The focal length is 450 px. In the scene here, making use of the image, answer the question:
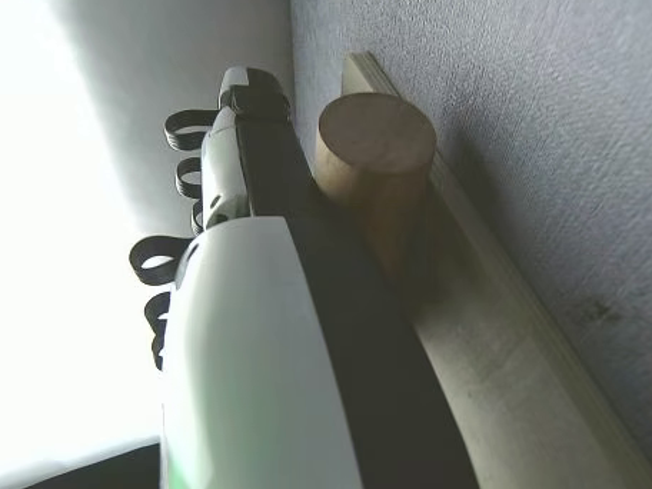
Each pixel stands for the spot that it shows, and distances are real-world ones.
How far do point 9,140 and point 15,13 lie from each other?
7.1 cm

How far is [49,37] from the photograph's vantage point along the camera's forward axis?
9.52 inches

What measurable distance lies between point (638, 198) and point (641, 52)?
21mm

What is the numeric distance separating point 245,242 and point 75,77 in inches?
9.20

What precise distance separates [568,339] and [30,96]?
285 millimetres

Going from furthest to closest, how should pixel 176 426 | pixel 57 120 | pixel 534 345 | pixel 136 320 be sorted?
pixel 136 320
pixel 57 120
pixel 534 345
pixel 176 426

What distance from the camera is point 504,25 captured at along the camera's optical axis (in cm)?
8.9

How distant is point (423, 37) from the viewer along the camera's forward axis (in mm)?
122

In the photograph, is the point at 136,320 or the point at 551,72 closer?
the point at 551,72

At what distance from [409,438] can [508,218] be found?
63 mm

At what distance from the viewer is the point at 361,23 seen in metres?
0.163

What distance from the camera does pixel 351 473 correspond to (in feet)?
0.163

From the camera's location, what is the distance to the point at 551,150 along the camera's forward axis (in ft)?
0.271

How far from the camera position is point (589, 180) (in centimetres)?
7.4

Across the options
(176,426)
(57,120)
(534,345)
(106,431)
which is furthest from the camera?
(106,431)

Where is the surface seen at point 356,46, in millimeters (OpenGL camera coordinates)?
(12, 72, -172)

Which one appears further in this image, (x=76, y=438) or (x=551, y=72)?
(x=76, y=438)

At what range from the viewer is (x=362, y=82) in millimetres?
156

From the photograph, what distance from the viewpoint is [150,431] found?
49.9 cm

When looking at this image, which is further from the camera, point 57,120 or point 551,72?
point 57,120

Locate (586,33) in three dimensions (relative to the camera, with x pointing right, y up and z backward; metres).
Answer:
(0.041, 0.034, -0.070)

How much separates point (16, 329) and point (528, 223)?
393 mm

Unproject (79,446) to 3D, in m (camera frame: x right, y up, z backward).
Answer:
(-0.262, -0.214, -0.474)
